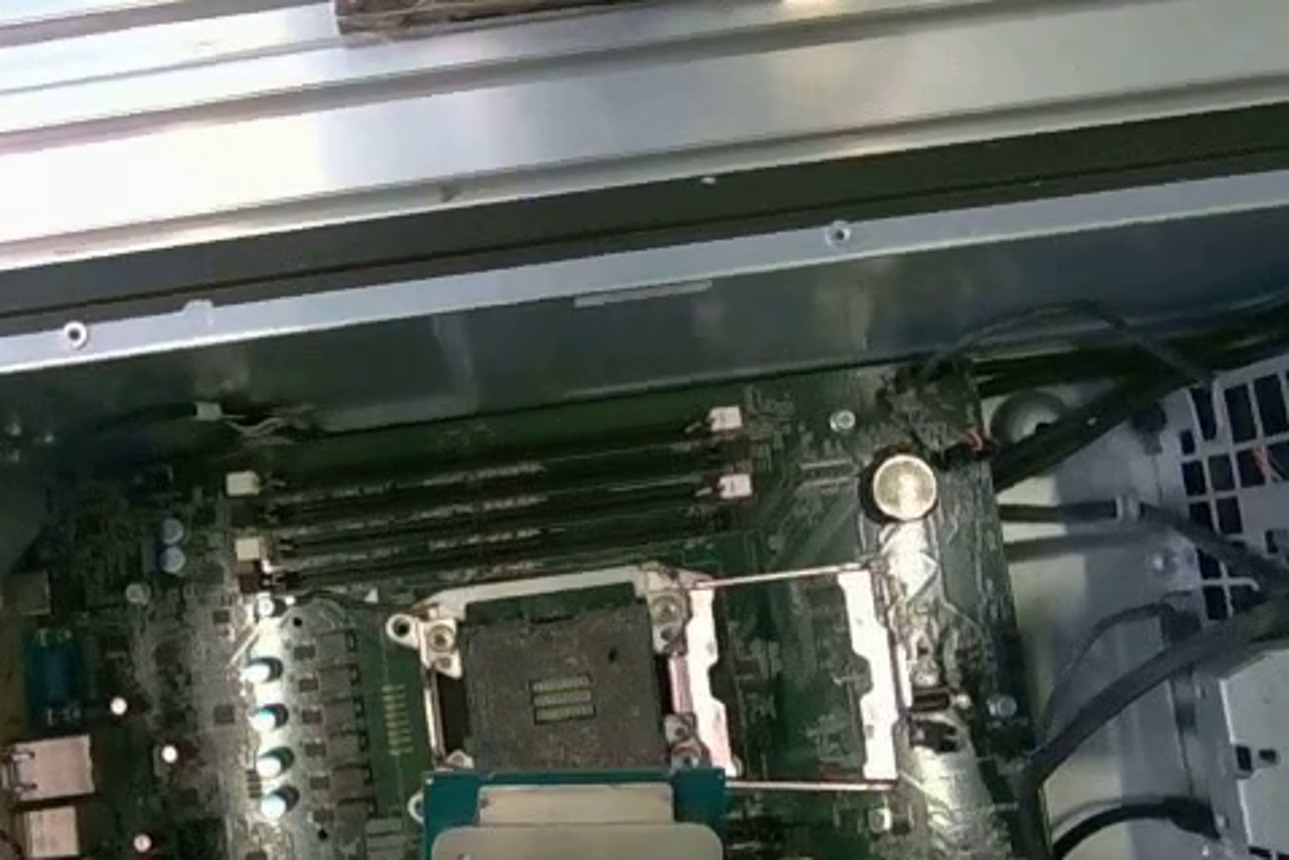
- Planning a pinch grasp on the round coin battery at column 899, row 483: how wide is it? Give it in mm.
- 23 mm
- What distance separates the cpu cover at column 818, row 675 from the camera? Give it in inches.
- 13.0 in
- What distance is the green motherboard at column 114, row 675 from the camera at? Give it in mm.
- 335 mm
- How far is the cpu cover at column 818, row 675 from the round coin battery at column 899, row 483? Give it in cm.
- 6.4 cm
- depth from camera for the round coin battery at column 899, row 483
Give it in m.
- 0.330 m
